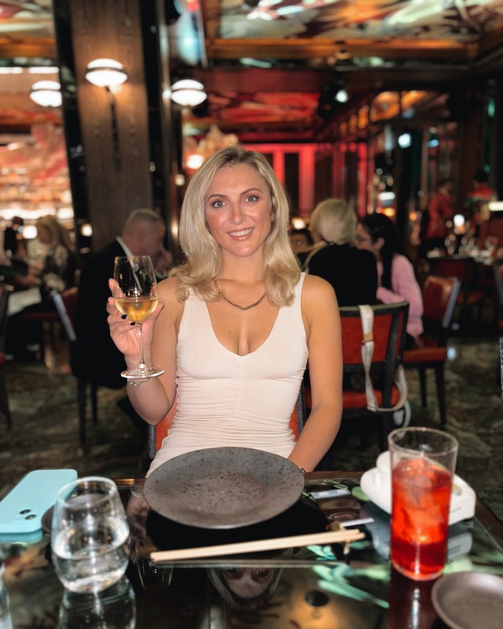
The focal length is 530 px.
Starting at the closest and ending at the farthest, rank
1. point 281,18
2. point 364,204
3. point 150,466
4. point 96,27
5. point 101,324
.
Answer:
point 150,466 < point 101,324 < point 96,27 < point 281,18 < point 364,204

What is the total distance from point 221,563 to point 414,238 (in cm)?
1175

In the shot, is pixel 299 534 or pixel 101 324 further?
pixel 101 324

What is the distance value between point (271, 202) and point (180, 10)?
4.49 metres

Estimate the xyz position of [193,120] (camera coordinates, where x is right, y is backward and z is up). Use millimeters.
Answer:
(-1523, -13852, 5086)

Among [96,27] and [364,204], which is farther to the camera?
[364,204]

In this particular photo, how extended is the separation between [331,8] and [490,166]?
14.6ft

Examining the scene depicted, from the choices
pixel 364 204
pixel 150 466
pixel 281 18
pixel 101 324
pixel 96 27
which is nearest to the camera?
pixel 150 466

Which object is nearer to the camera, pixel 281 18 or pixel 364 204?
pixel 281 18

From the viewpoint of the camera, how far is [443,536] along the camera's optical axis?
79 cm

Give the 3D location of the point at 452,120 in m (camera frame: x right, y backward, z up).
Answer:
(3.76, -9.88, 3.64)

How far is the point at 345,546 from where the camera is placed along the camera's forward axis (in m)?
0.87

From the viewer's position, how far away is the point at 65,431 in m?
3.72

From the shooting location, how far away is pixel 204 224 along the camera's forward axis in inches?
71.1

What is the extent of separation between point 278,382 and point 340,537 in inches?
32.1

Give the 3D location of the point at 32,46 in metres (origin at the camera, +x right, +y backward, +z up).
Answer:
(-3.30, -7.94, 4.03)

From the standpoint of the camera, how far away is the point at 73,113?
474 cm

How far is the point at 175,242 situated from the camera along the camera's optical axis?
5324 millimetres

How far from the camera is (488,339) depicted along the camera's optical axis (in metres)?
5.92

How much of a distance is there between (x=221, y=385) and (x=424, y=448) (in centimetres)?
85

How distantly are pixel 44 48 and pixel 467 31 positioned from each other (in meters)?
6.35

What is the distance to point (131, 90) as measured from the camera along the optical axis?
4660mm

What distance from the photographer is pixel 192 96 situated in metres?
6.77
